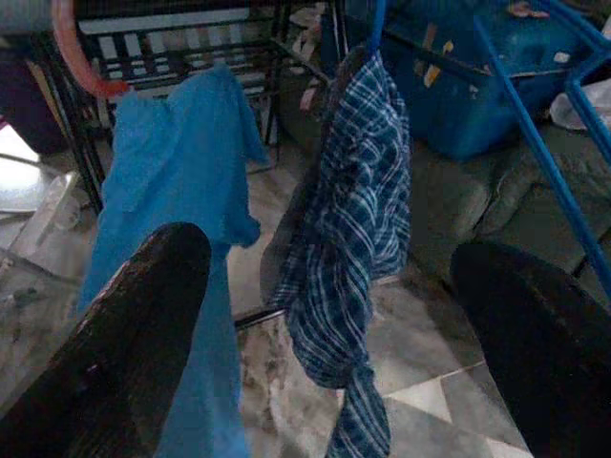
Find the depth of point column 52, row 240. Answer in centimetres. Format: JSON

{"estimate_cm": 112.5}

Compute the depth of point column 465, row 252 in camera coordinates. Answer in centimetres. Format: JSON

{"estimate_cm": 9.9}

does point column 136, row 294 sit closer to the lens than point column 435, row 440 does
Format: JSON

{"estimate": true}

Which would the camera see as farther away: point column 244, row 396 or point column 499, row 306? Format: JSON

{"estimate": "point column 244, row 396"}

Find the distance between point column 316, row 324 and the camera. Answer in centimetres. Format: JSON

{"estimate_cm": 28.5}

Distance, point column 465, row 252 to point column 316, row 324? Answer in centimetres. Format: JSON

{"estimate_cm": 20.0}

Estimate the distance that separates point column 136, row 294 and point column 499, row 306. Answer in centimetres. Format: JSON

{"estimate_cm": 7.2}

